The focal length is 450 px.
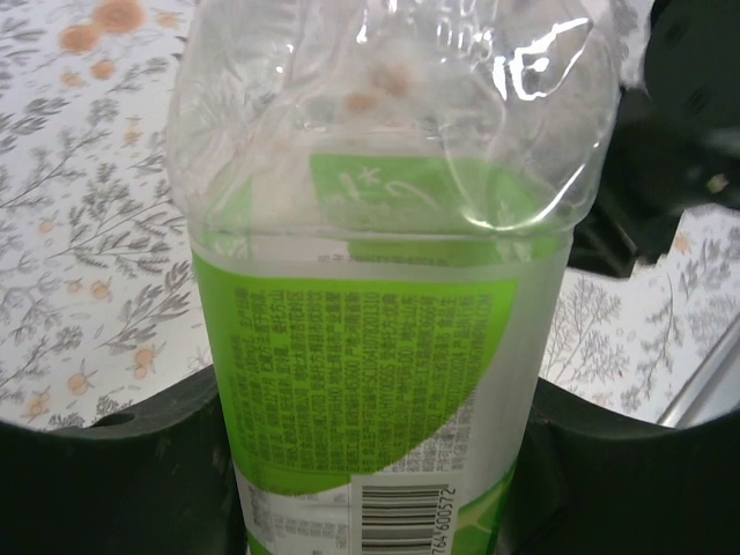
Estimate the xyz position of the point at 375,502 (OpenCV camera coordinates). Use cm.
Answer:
(0.1, 3.4, 6.8)

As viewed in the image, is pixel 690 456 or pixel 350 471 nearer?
pixel 690 456

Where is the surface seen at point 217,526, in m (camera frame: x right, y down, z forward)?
(-0.027, 0.046, 0.082)

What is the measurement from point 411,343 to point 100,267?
357mm

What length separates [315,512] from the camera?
7.0 cm

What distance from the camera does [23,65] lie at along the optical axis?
37.9cm

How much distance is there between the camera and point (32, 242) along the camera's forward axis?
344 mm

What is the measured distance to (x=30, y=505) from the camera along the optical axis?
0.139ft

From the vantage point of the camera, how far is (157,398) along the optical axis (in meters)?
0.087

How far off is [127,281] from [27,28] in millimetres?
248

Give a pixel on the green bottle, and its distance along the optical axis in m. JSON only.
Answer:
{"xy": [382, 301], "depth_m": 0.054}

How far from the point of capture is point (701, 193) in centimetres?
21.8

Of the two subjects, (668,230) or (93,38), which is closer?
(668,230)

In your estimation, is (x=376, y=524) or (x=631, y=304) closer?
(x=376, y=524)

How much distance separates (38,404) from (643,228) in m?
0.409

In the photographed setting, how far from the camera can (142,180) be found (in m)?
0.366

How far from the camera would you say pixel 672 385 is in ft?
1.237
